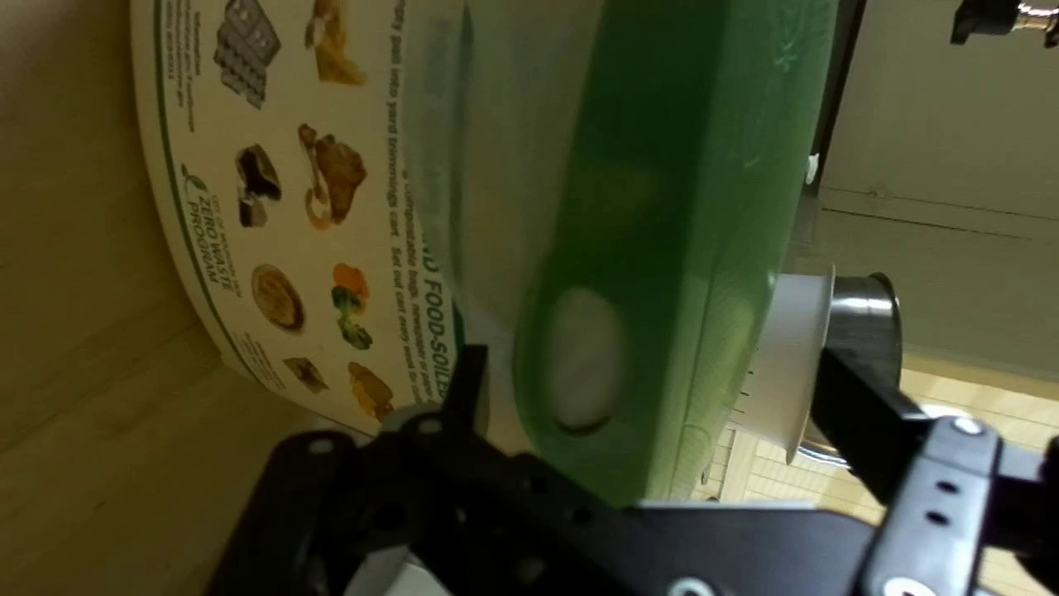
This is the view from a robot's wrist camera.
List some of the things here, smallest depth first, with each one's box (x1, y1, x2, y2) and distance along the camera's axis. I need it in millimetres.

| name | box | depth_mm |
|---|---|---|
| green food waste bin | [515, 0, 836, 505] | 141 |
| shiny metal pot | [798, 273, 903, 467] | 666 |
| white plastic container | [731, 267, 834, 463] | 680 |

